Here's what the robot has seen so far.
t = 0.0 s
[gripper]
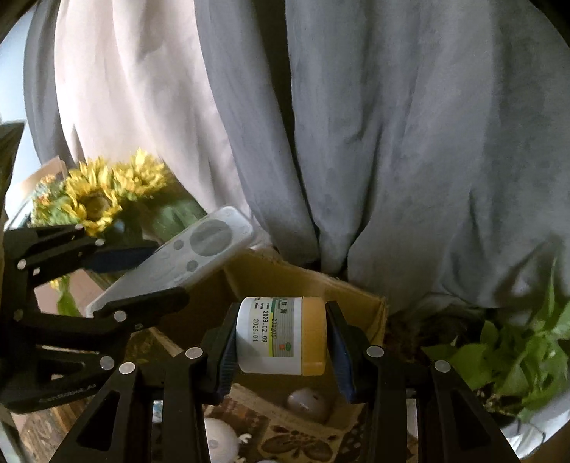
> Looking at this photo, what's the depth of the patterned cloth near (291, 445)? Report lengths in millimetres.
204
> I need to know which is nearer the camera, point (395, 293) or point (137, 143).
point (395, 293)
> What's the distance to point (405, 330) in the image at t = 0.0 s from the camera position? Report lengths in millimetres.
321
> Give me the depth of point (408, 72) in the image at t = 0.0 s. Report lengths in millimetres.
150
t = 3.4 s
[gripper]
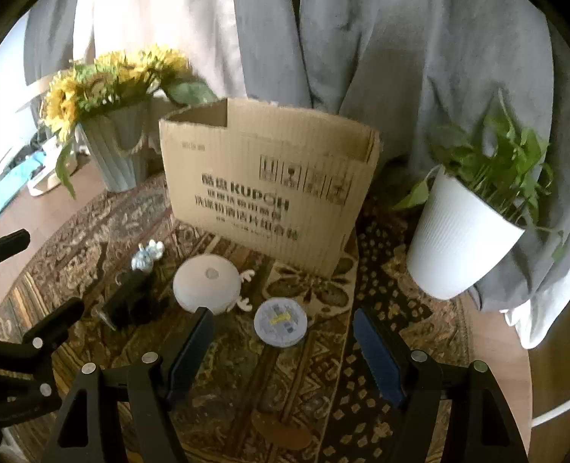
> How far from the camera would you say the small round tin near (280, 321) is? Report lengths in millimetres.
204
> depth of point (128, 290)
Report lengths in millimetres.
192
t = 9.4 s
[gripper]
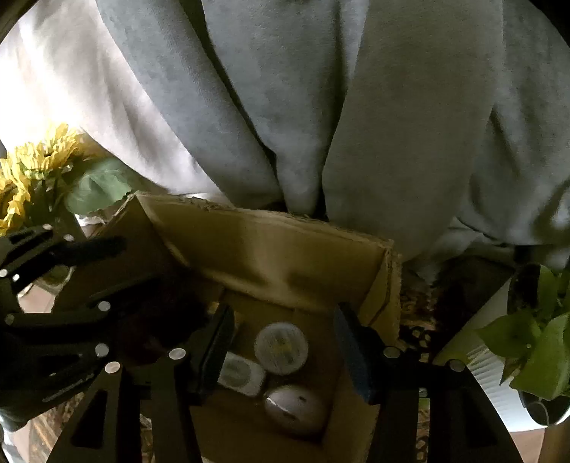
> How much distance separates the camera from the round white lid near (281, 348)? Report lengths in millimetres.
201
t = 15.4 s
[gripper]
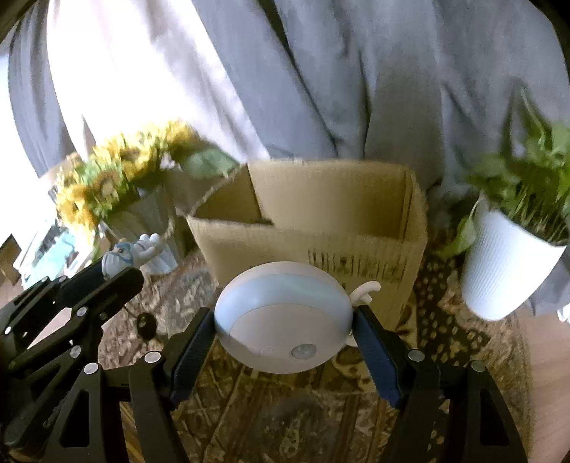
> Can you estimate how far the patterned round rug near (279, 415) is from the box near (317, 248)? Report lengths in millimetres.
181
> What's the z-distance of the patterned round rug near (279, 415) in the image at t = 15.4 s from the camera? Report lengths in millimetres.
188
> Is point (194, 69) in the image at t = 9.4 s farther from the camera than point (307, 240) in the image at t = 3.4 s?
No
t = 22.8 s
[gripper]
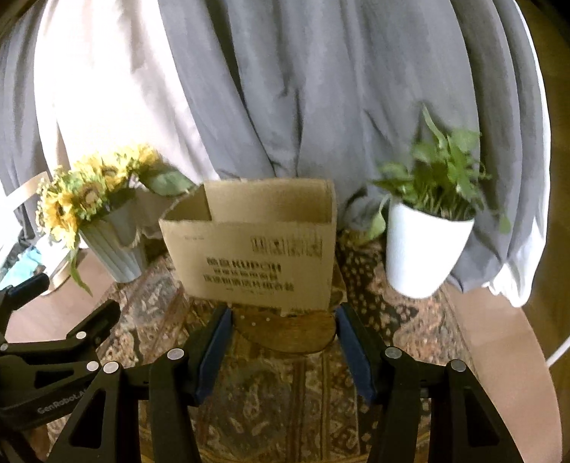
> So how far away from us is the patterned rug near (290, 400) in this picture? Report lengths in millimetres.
215
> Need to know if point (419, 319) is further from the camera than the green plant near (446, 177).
Yes
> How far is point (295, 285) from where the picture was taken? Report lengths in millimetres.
298
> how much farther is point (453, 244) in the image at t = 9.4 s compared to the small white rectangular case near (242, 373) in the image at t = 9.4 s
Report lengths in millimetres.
30
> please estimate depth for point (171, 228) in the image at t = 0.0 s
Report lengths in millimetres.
309
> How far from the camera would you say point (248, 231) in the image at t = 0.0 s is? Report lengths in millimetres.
155
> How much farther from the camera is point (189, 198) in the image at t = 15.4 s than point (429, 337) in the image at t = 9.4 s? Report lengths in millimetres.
253
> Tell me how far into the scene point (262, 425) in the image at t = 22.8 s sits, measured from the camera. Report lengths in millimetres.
188
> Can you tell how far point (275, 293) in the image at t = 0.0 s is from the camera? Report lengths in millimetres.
308
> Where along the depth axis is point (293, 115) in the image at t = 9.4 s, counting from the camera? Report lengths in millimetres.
154
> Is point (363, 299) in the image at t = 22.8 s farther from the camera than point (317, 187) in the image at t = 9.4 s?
Yes
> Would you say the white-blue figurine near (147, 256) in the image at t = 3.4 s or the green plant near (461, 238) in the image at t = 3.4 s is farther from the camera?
white-blue figurine
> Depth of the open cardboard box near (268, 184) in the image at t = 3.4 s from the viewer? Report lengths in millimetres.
214
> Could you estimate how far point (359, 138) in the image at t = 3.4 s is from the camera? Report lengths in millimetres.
286
